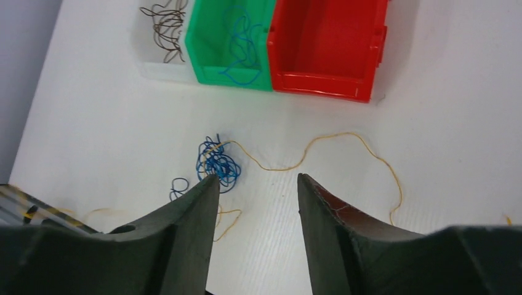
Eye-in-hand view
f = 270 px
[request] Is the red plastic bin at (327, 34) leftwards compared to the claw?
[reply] Nope
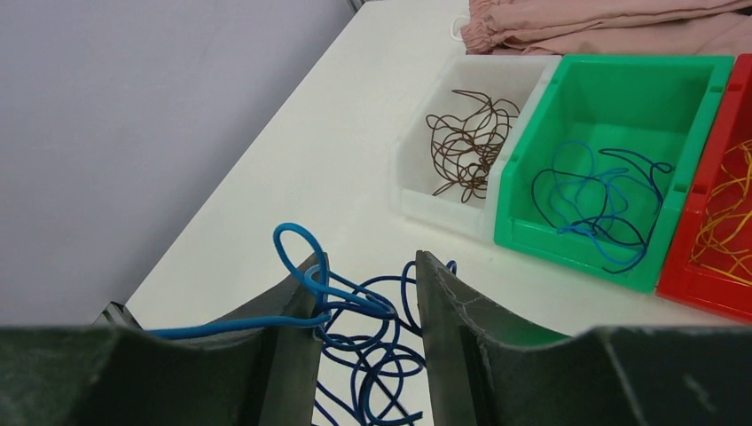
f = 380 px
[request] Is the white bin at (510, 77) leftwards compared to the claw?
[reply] Nope
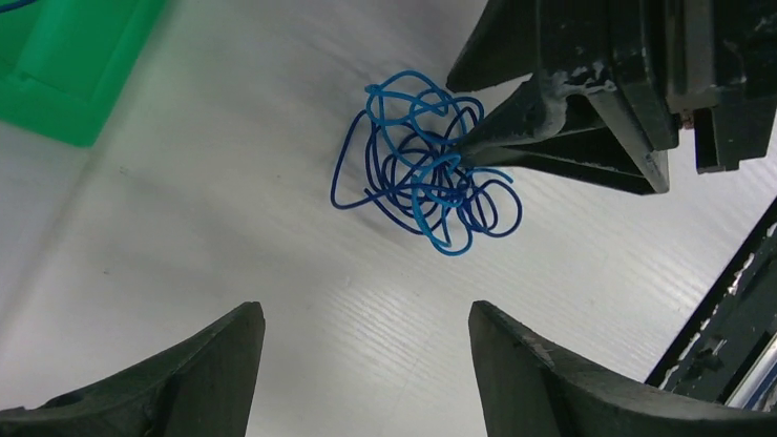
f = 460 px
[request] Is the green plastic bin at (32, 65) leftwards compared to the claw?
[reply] Yep
